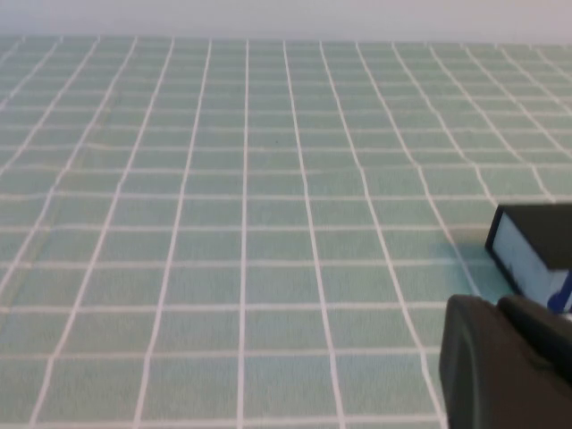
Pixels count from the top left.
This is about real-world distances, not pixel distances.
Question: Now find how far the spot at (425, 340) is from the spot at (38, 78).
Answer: 0.516 m

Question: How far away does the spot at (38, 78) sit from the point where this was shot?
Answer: 0.605 m

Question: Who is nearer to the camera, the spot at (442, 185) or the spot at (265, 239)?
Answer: the spot at (265, 239)

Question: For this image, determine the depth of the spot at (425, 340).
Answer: 0.301 m

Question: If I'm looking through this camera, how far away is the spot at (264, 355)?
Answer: 0.291 m

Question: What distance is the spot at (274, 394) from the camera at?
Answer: 0.271 m

